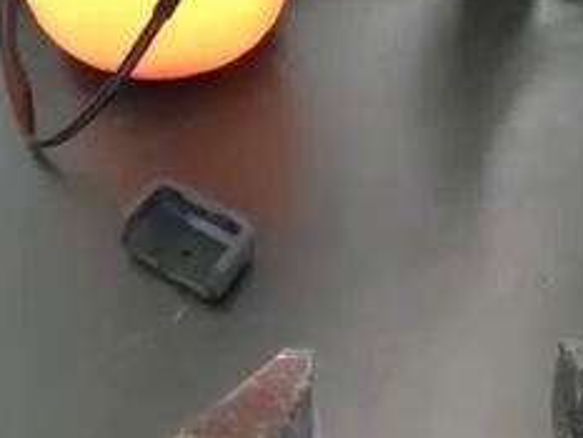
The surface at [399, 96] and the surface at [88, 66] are 7.2 inches apart.
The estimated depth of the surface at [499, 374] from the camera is 15.3 inches.
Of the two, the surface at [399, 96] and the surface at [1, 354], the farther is the surface at [399, 96].
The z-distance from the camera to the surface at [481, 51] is 19.8 inches.
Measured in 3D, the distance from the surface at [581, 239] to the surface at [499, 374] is 3.8 inches.
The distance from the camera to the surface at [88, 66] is 19.2 inches.
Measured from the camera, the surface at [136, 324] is 15.8 inches away.
